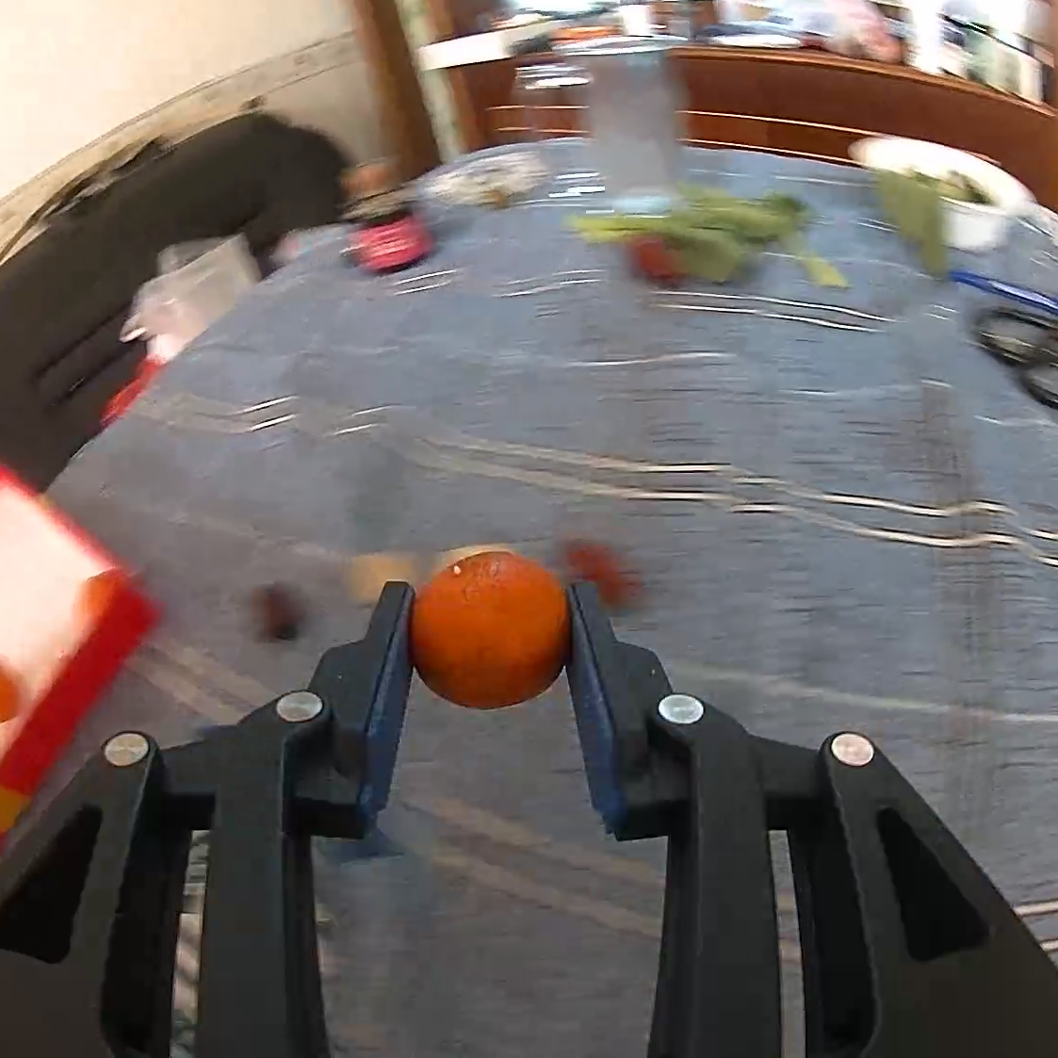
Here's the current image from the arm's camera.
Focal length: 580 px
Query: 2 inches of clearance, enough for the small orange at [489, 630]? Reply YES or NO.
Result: YES.
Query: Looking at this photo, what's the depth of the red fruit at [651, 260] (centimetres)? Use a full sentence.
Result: From where the picture was taken, the red fruit at [651, 260] is about 34.3 centimetres away.
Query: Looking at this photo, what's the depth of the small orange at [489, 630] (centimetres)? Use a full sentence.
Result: The small orange at [489, 630] has a depth from the camera of 10.1 centimetres.
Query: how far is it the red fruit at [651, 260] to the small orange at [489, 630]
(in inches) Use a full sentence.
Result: The Euclidean distance from the red fruit at [651, 260] to the small orange at [489, 630] measures 12.0 inches.
